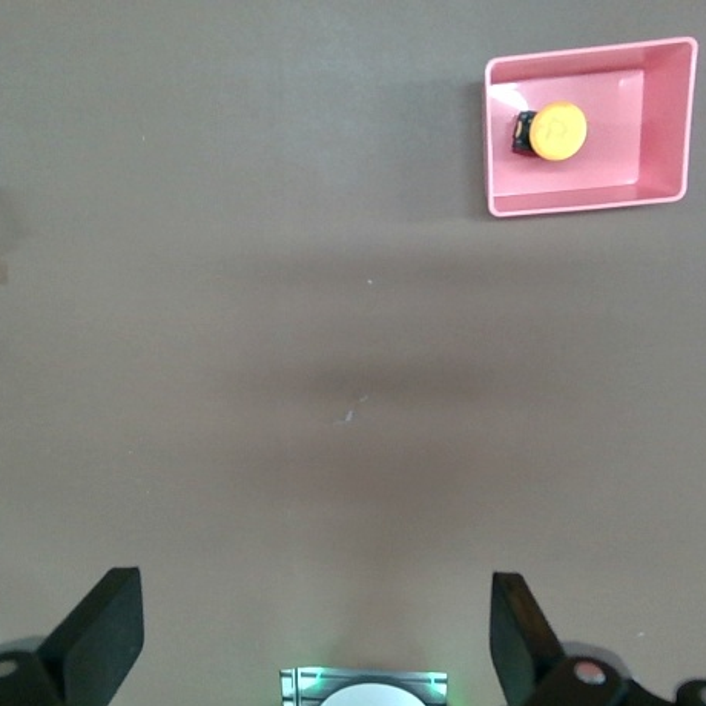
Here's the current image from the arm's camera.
1. Could you work out how far sideways the hand must move to line up with the yellow button?
A: left 15 cm
B: right 15 cm
B
2. which way in the cam pic up or down so the jaws face the yellow button
A: down
B: up
B
